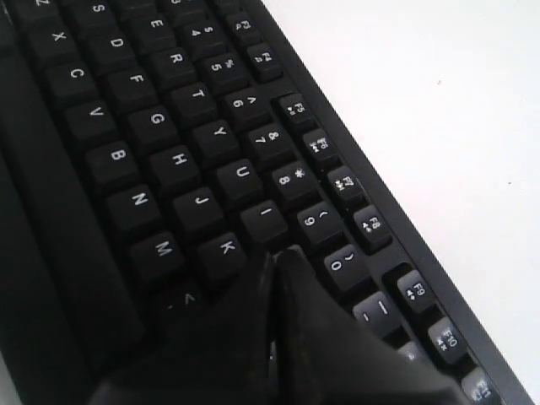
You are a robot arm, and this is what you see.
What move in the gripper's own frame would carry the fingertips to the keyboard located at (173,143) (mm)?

left: 37, up: 34 and forward: 52

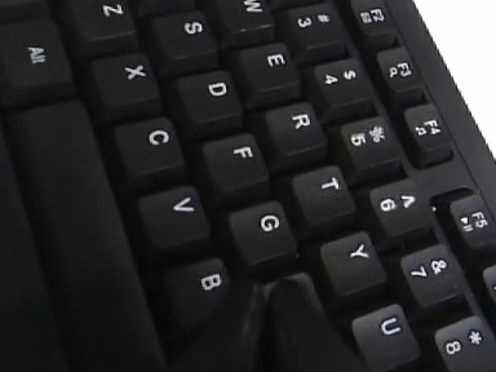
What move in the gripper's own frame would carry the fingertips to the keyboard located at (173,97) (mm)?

left: 22, up: 37 and forward: 59

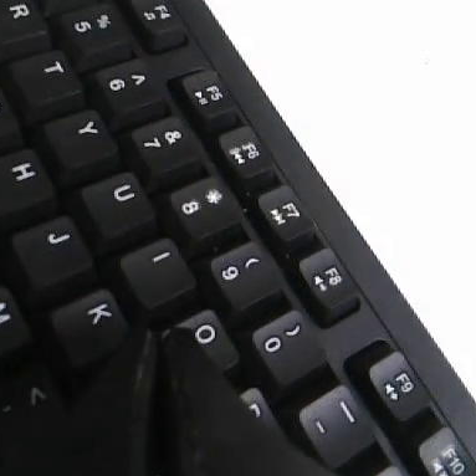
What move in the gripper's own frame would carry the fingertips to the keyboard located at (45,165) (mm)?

left: 26, up: 38 and forward: 41

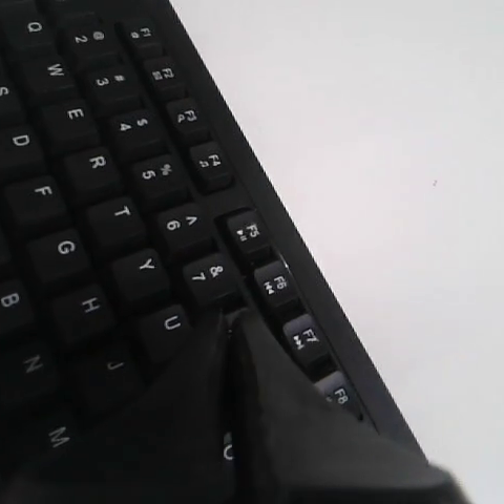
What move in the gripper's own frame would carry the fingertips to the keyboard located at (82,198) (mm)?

left: 44, up: 27 and forward: 52

